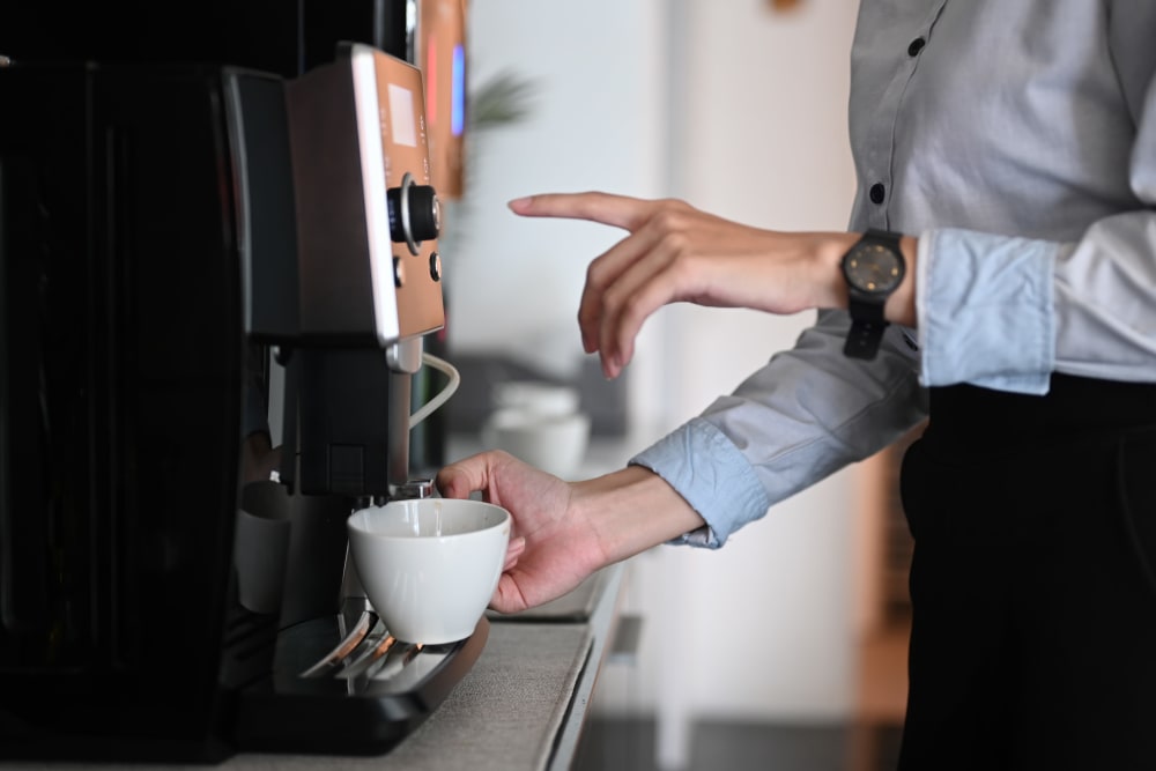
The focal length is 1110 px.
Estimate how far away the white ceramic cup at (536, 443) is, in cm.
168.6
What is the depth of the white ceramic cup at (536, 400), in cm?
219.7
